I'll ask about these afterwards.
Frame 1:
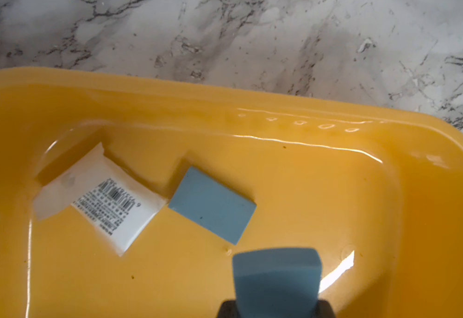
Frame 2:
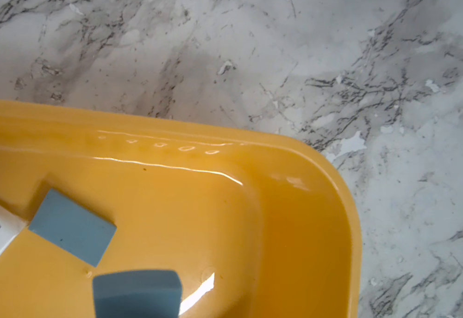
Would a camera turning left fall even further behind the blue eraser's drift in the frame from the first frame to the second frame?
no
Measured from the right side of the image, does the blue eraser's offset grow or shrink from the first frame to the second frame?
grow
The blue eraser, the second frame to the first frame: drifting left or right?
right
